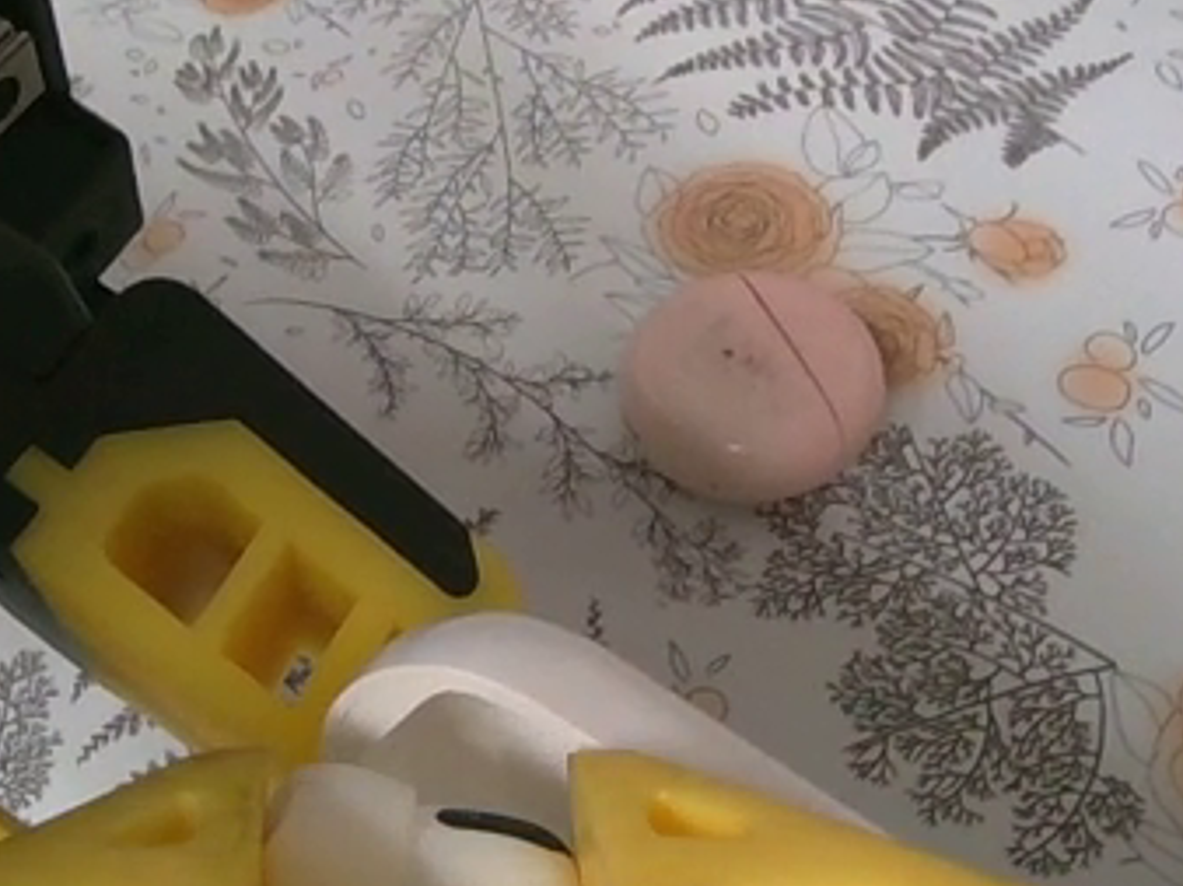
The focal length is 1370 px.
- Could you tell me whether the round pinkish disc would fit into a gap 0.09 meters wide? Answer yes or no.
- yes
